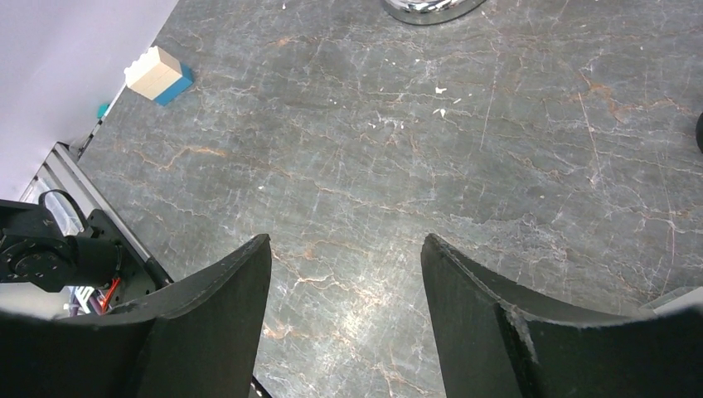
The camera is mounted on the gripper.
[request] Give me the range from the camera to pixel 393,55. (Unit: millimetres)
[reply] It's 395 mm away.
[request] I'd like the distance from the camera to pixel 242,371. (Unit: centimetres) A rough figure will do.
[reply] 11 cm, roughly.
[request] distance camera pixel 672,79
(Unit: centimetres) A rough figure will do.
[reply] 28 cm, roughly.
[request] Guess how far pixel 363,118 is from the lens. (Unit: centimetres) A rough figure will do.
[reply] I'd say 39 cm.
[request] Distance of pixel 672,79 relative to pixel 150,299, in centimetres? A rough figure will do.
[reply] My estimate is 38 cm.
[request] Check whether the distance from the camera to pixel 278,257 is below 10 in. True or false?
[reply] false
